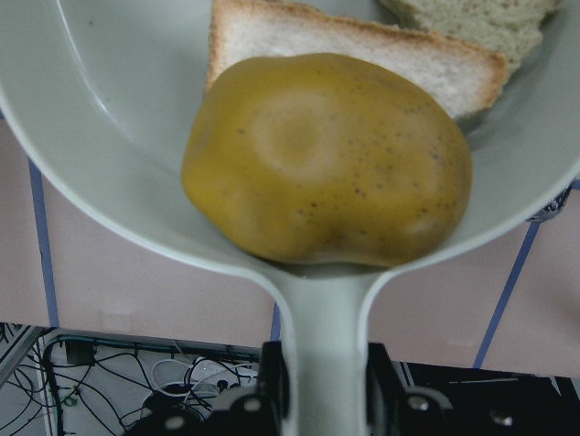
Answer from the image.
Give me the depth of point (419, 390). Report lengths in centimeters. Roughly 12.1 centimeters from the viewpoint.
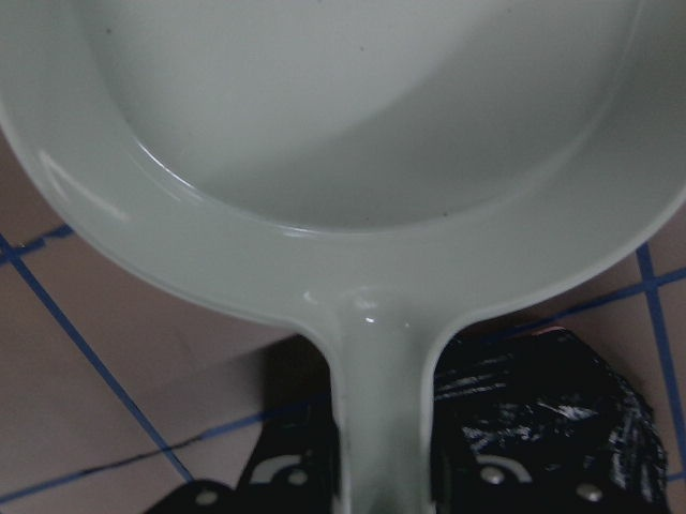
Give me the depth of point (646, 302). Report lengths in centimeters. Roughly 41.4 centimeters from the viewpoint.
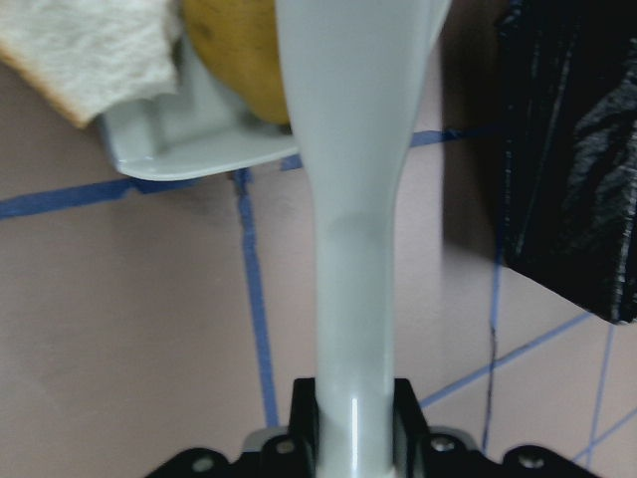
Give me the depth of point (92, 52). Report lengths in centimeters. Roughly 19.4 centimeters from the viewpoint.
